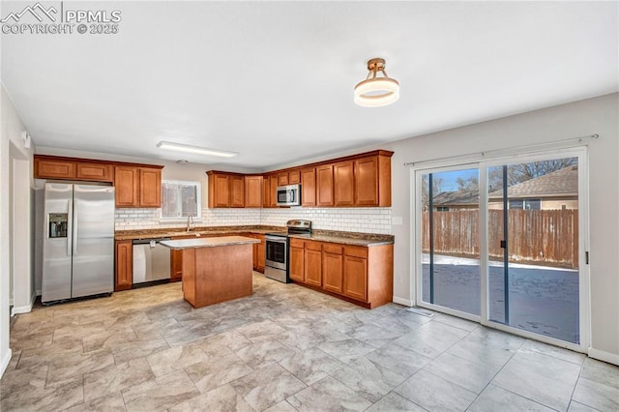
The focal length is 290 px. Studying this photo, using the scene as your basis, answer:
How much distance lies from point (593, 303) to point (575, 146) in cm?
153

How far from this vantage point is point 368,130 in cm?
397

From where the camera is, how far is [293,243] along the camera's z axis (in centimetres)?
557

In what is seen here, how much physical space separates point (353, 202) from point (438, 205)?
130 cm

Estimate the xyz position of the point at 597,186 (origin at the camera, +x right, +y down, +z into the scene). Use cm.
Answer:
(275, -19, 279)

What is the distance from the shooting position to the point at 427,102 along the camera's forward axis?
293 centimetres

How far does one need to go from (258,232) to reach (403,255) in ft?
11.4

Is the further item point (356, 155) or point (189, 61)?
point (356, 155)

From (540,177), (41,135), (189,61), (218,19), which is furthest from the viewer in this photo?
(41,135)

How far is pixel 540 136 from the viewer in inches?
123

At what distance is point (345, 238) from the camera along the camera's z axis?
525 centimetres

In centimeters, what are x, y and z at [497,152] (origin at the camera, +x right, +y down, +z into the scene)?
(222, -63, 345)

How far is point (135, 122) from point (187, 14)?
95.5 inches

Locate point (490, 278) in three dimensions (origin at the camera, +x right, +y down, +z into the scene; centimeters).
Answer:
(223, 89, 359)

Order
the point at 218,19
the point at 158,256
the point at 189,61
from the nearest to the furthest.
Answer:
1. the point at 218,19
2. the point at 189,61
3. the point at 158,256

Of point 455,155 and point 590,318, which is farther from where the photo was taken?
point 455,155

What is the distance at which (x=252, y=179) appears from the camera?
7145mm

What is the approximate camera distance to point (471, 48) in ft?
6.47

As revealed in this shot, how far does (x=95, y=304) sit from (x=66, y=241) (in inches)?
41.8

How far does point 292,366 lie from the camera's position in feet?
8.70

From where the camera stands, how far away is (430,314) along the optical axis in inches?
155

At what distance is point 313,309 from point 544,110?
3629mm

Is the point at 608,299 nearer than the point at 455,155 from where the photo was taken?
Yes
